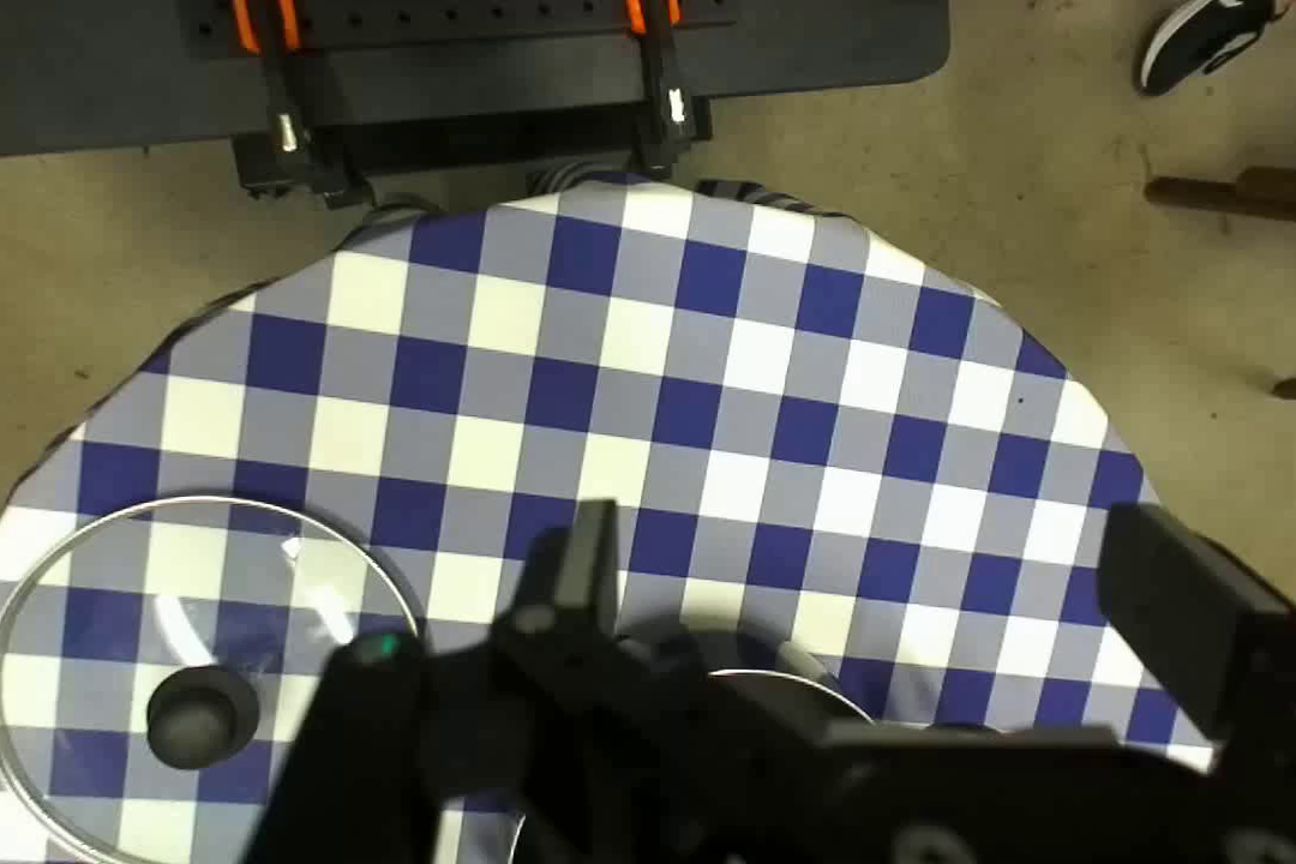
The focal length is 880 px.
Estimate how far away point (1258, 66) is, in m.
1.380
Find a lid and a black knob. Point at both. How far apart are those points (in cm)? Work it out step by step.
Lid: at (174, 622), depth ≈ 52.6 cm
Black knob: at (201, 712), depth ≈ 49.4 cm
Offset across the image ≈ 5.5 cm
Depth offset = 52.6 − 49.4 = 3.2 cm
Straight-line distance = √(offset across the image² + depth offset²) = √(5.5² + 3.2²) = 6.4 cm
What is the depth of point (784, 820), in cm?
7.8
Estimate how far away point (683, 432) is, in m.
0.564
